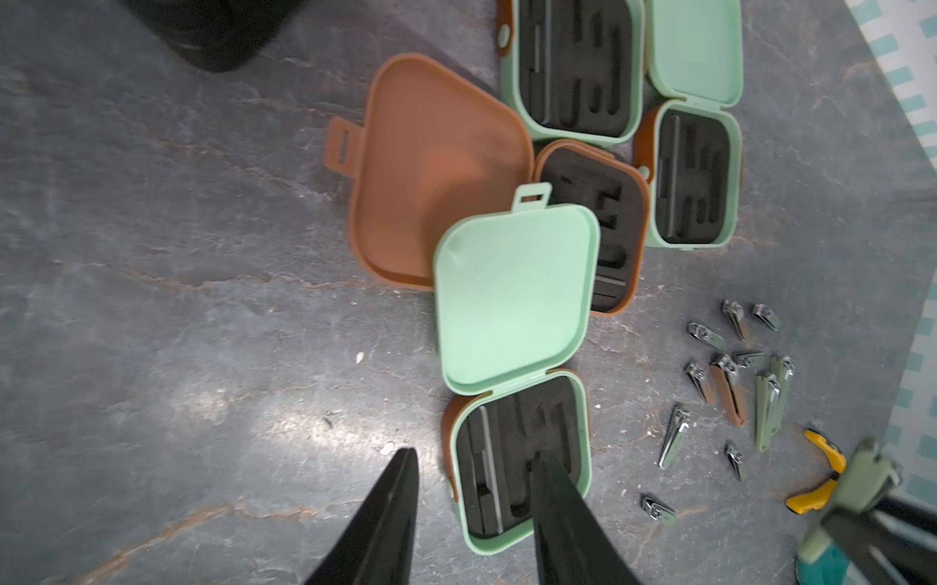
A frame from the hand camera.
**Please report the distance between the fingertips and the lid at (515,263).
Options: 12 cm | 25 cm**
12 cm

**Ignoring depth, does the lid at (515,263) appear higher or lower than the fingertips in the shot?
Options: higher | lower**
higher

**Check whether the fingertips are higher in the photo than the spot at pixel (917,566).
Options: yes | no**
yes

